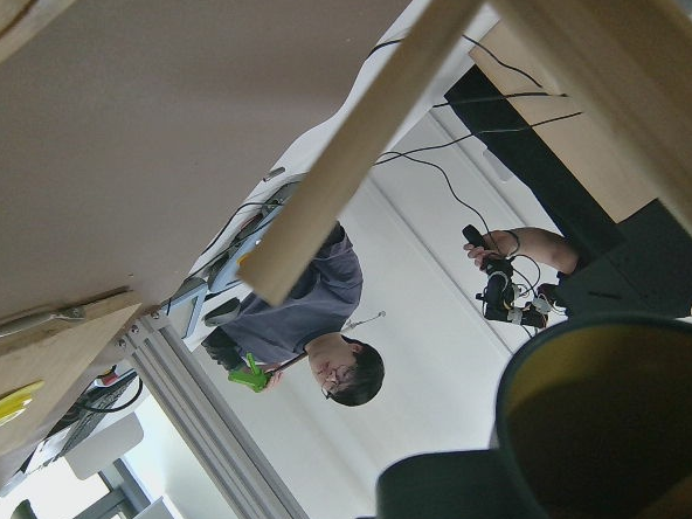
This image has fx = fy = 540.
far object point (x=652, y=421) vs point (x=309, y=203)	point (x=652, y=421)
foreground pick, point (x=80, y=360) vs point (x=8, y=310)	point (x=8, y=310)
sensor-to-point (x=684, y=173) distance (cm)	9.6
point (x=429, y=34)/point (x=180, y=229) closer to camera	point (x=429, y=34)
